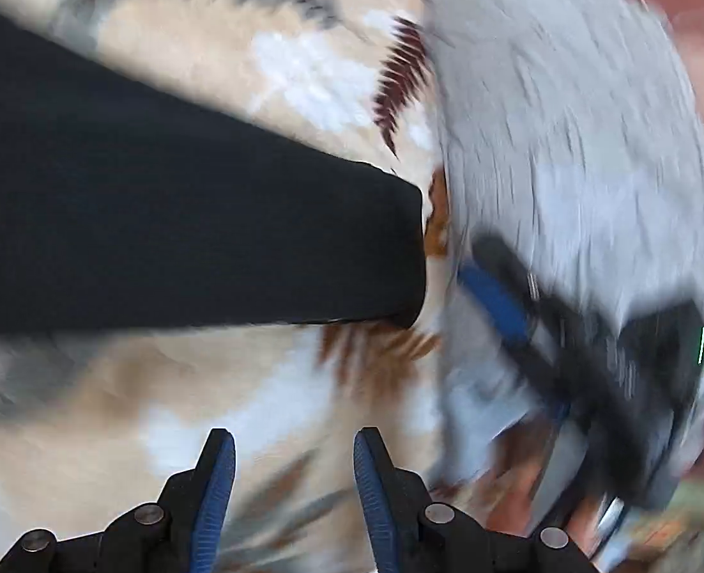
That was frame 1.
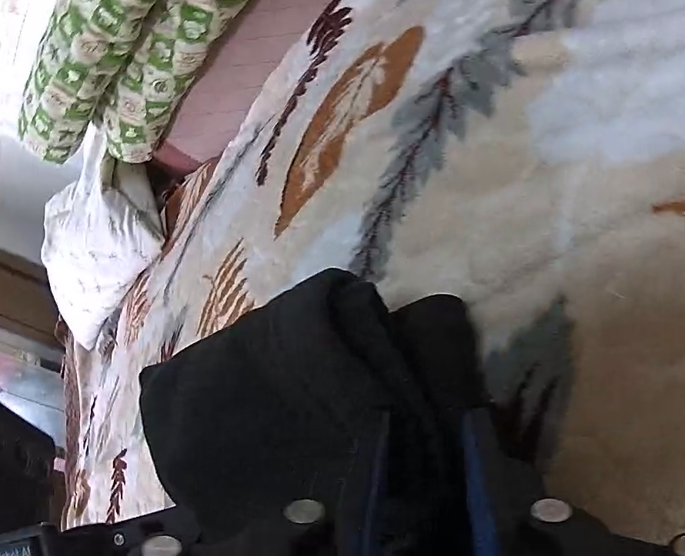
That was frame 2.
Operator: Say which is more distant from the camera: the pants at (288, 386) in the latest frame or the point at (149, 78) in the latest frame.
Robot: point at (149, 78) in the latest frame
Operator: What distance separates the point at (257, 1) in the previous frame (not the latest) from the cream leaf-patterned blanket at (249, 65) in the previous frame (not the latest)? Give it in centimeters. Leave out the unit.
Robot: 5.9
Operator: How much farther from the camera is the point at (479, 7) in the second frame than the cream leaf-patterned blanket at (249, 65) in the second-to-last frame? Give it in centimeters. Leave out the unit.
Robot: 3.2
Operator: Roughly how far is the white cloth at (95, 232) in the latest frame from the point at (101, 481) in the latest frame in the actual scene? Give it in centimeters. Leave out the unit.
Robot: 35.8
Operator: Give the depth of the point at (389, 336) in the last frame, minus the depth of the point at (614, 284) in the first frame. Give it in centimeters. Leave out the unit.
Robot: -14.4
